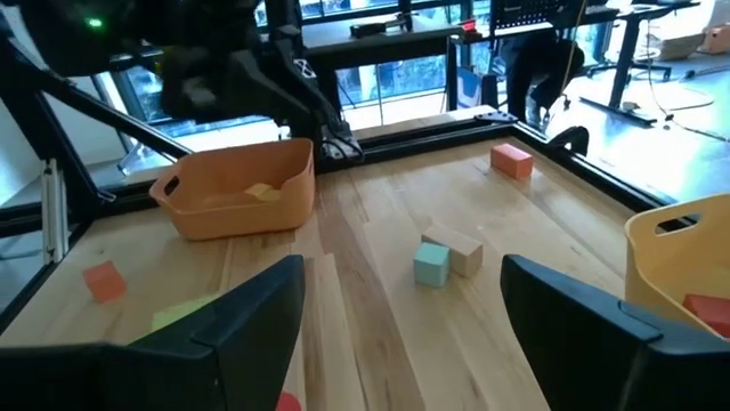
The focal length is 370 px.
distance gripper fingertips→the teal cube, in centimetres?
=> Close to 26.9 centimetres.
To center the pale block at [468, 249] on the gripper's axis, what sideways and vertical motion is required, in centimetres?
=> Shift 8.6 centimetres right and 11.6 centimetres down.
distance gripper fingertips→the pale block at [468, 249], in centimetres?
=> Close to 27.9 centimetres.
